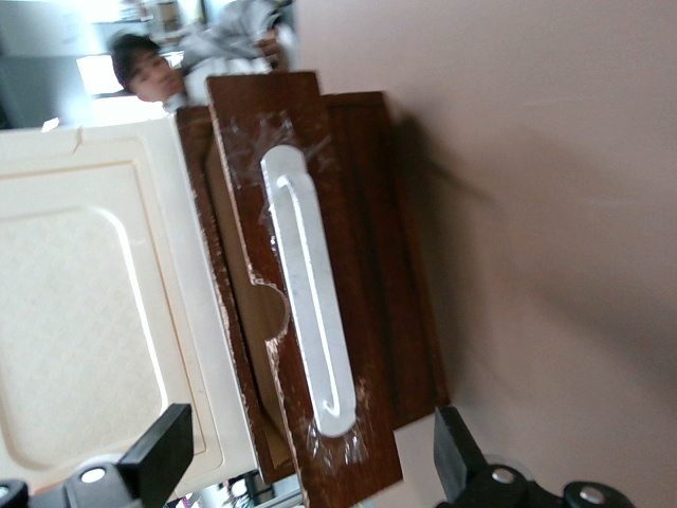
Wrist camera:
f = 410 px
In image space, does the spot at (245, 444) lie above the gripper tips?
No
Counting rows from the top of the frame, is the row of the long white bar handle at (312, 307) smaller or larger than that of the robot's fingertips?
Smaller
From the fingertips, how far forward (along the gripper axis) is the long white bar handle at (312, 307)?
Roughly 4.9 inches
